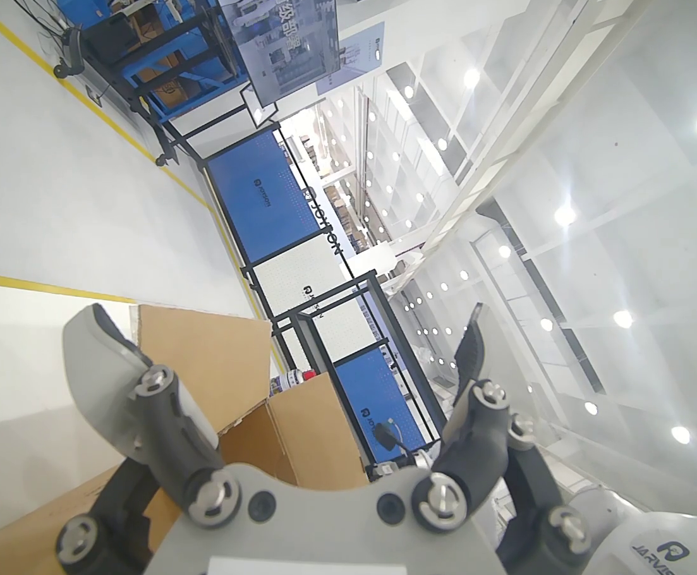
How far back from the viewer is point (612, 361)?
5.25 metres

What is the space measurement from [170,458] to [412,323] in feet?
24.92

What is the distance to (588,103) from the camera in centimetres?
445.7

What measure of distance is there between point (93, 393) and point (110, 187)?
217.2 cm

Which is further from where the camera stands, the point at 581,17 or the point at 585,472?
the point at 585,472

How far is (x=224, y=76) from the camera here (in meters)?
2.72

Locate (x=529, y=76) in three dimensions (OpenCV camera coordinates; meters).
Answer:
(2.669, -3.104, 4.476)

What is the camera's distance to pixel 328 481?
17.86 inches

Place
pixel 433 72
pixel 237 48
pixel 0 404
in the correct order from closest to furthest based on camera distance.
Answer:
pixel 0 404, pixel 237 48, pixel 433 72

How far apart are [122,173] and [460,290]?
7.07m

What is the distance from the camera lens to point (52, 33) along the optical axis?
5.448 ft

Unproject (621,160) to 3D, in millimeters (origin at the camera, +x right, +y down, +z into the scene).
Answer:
(3908, -1812, 4357)

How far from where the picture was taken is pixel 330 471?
1.513 feet

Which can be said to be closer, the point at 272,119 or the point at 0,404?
the point at 0,404

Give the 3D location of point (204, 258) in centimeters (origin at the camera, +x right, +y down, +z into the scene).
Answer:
(-126.8, -26.0, 258.2)

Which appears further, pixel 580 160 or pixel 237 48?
pixel 580 160

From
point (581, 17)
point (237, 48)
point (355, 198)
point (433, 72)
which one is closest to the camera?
point (237, 48)

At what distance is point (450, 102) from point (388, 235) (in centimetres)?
285.4

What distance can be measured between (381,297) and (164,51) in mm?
2791

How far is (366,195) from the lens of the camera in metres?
7.17

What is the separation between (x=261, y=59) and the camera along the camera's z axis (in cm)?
244.8

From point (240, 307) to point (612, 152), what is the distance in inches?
218.53

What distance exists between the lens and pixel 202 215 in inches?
118.30
